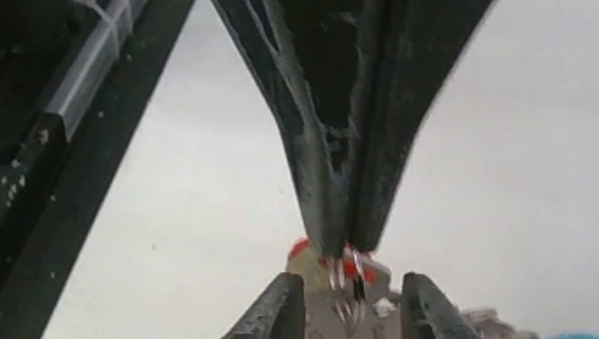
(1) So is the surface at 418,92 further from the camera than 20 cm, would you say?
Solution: No
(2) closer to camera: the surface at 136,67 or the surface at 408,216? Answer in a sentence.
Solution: The surface at 408,216 is closer to the camera.
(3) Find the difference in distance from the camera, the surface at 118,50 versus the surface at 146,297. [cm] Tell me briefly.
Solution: Roughly 14.6 cm.
